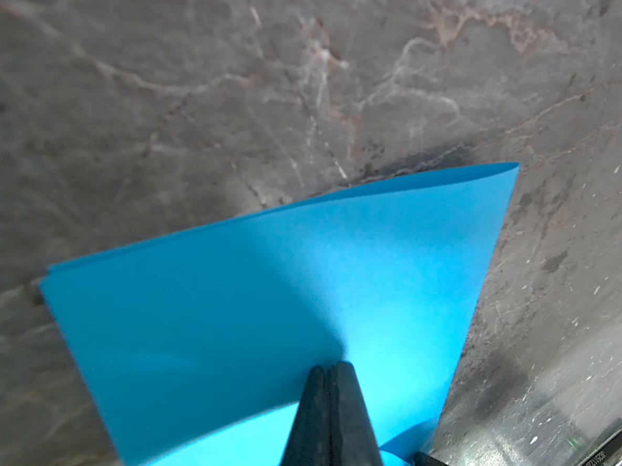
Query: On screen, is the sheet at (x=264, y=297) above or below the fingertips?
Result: above
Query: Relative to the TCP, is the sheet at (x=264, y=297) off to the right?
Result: no
